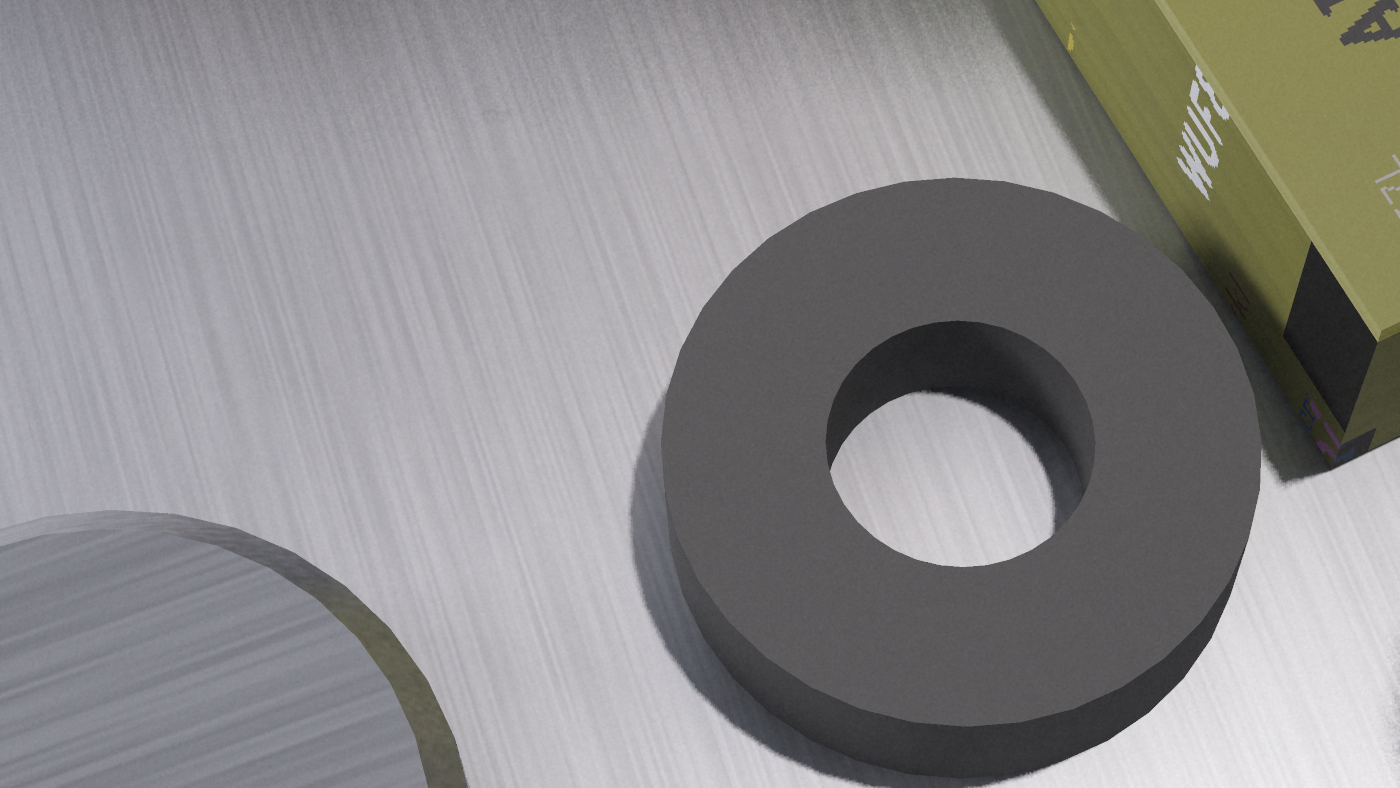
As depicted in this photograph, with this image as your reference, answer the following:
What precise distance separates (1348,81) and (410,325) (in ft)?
0.40

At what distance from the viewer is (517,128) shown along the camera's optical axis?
17.05 inches

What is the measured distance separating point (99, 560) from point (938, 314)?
104mm

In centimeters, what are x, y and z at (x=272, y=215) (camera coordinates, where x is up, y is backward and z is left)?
(2.3, -42.9, 5.6)

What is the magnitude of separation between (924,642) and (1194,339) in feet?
0.17

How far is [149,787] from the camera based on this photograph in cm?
36.0

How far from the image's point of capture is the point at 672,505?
0.39 metres

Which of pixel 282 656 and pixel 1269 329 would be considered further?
pixel 1269 329

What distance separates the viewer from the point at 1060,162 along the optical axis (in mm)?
428

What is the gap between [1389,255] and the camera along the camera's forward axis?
37.9 cm

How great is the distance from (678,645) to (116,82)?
0.11 meters

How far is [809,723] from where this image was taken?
391 mm

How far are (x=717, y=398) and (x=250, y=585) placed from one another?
0.203ft

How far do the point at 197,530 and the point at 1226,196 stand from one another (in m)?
0.13

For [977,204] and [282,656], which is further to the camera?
[977,204]

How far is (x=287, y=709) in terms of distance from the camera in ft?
1.19

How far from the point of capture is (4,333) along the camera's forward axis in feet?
1.39

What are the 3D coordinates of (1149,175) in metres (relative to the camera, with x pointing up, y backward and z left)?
(0.028, -0.425, -0.058)

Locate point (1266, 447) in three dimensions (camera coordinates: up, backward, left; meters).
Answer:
(-0.007, -0.411, -0.071)

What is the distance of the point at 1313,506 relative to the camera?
40.7 centimetres
